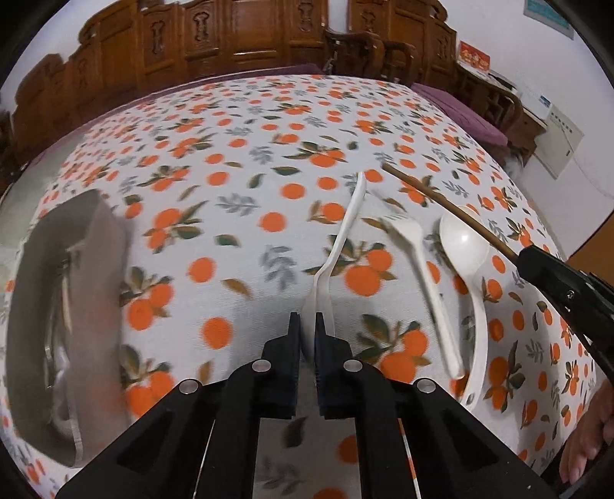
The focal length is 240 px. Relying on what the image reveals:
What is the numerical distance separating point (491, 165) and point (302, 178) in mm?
342

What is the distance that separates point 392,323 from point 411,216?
0.106 meters

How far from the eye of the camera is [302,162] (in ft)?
0.754

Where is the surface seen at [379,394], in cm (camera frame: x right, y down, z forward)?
(2.3, 4.1, 6.3)

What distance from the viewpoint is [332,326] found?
0.473ft

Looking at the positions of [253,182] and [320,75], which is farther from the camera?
[320,75]

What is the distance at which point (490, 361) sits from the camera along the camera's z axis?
0.132 m

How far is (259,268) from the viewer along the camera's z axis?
0.540 feet

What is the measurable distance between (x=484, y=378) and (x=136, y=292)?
0.905 feet

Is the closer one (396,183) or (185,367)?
(185,367)

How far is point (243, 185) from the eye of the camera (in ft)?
0.679

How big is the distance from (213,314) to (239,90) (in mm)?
433

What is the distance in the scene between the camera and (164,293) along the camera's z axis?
148 millimetres

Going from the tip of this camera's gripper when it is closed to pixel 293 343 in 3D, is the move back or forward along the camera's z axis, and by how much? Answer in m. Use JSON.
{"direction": "back", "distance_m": 0.036}

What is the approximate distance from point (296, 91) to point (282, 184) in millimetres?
283

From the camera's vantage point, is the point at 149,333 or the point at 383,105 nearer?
the point at 149,333

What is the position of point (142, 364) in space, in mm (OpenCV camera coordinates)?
(-110, 70, 120)

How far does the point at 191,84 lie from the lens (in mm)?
712

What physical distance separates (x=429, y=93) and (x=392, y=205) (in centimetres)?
103.3

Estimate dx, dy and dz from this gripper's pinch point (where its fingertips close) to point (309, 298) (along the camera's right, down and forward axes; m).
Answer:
(0.002, -0.011, 0.019)

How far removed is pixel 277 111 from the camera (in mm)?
300

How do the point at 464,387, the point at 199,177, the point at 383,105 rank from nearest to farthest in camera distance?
the point at 464,387 → the point at 199,177 → the point at 383,105

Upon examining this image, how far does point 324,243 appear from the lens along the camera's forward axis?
0.179 m

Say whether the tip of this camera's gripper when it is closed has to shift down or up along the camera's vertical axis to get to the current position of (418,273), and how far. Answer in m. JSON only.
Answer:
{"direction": "up", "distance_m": 0.025}

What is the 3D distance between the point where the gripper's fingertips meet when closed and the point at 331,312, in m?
0.025

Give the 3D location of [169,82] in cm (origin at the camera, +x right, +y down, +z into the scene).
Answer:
(-64.4, -83.9, 72.6)

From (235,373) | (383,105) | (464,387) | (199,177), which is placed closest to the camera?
(235,373)
